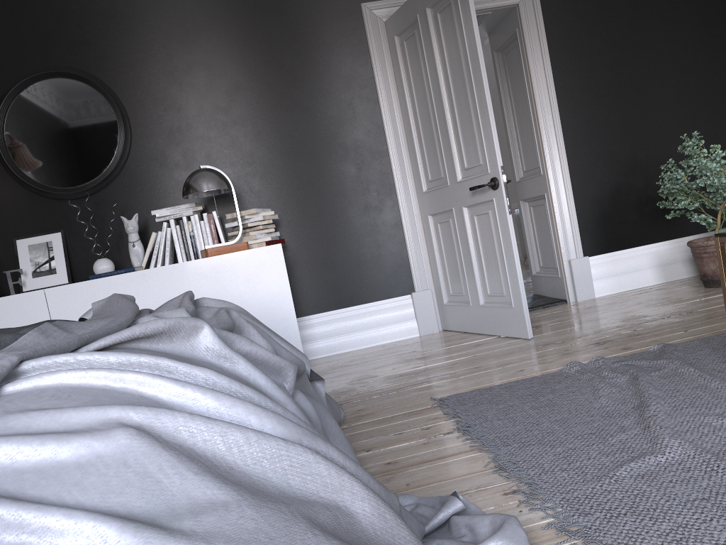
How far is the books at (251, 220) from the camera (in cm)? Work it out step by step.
Opposite edges: (226, 227), (277, 215)
Real span: about 37.1 cm
Span in pixels = sqrt((277 - 226)^2 + (227 - 215)^2) = 52 px
Focal length: about 630 px
Distance from the camera = focal length * real span / span in pixels = 630 * 37.1 / 52 = 449.5 cm
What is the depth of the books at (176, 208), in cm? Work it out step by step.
Opposite edges: (151, 213), (202, 205)
Real span: about 35.8 cm
Span in pixels = sqrt((202 - 151)^2 + (213 - 205)^2) = 52 px
Distance from the camera = focal length * real span / span in pixels = 630 * 35.8 / 52 = 433.7 cm
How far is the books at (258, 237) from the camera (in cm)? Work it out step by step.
Opposite edges: (241, 239), (279, 235)
Real span: about 27.3 cm
Span in pixels = sqrt((279 - 241)^2 + (239 - 235)^2) = 38 px
Distance from the camera = focal length * real span / span in pixels = 630 * 27.3 / 38 = 452.6 cm
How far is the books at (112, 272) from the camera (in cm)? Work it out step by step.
Opposite edges: (89, 278), (141, 267)
Real span: about 34.2 cm
Span in pixels = sqrt((141 - 89)^2 + (278 - 267)^2) = 53 px
Distance from the camera = focal length * real span / span in pixels = 630 * 34.2 / 53 = 406.5 cm
